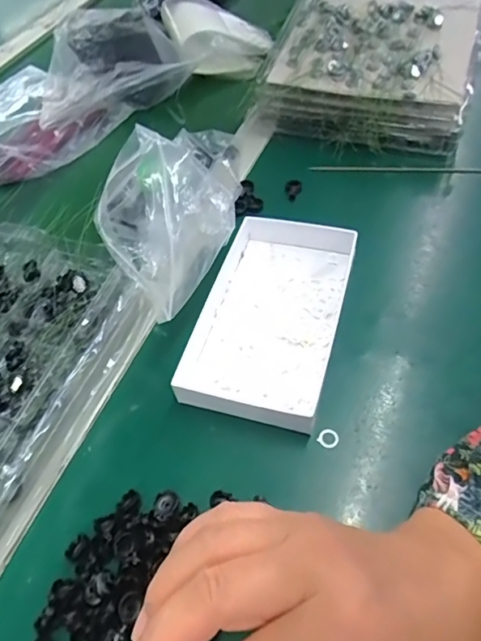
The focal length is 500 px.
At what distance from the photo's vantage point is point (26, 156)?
547mm

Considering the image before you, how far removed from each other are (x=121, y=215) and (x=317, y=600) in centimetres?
36.4

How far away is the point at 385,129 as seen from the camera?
491mm

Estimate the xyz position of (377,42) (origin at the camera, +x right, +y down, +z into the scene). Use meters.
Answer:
(0.146, -0.296, 0.527)

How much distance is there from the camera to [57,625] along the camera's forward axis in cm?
27.7

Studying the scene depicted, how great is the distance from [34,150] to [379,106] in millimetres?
376

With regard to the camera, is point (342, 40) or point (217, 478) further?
point (342, 40)

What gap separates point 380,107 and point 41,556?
47.1cm

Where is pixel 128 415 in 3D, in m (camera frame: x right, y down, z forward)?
(-0.081, 0.068, 0.356)

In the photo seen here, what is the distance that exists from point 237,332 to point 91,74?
1.338 feet

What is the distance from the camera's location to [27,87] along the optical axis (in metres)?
0.628

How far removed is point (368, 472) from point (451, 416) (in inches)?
2.89

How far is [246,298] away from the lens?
0.407 m

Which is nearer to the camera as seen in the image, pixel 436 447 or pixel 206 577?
pixel 206 577

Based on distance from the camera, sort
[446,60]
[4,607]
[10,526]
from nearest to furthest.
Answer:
[4,607]
[10,526]
[446,60]

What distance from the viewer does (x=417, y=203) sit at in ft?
1.547

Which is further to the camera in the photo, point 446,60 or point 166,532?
point 446,60

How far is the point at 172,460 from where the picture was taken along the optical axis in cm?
33.0

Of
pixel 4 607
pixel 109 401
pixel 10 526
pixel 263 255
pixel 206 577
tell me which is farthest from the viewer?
pixel 263 255

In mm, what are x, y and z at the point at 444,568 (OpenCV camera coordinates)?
(81, 99, 197)

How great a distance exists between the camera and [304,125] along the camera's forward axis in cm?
52.2

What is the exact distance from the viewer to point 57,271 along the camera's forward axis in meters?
0.399

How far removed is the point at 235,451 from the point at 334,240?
197 millimetres
